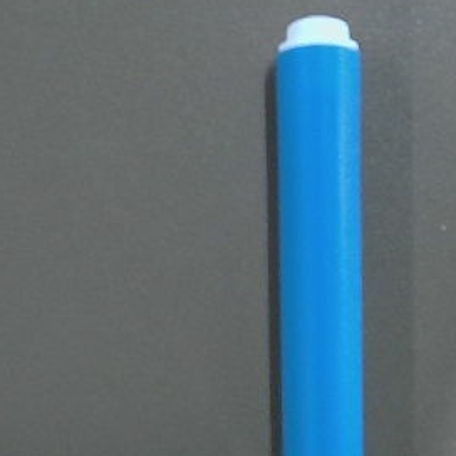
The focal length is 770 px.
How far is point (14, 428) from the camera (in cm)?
15.5
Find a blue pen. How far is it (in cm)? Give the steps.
Location: (319, 114)
Endpoints: (282, 321), (361, 320)
Apparent size = sqrt((361 - 282)**2 + (321 - 320)**2) = 79 px
Actual size ~ 1.5 cm
Distance = focal length * actual size / apparent size = 770 * 1.5 / 79 = 14.6 cm
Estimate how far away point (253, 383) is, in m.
0.156
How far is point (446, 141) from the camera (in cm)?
15.7
